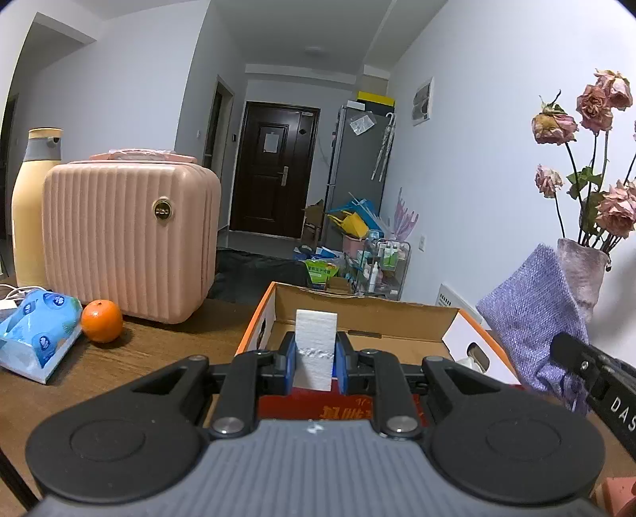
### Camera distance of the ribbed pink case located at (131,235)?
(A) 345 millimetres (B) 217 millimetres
(A)

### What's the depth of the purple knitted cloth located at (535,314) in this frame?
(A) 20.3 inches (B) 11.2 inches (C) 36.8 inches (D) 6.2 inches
(D)

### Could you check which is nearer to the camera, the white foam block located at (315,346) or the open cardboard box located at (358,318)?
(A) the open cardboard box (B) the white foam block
(B)

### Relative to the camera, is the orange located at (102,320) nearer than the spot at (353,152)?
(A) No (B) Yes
(B)

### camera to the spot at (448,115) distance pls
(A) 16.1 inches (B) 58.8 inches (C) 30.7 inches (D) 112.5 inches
(B)

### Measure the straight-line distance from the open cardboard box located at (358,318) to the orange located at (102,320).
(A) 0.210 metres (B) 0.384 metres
(B)

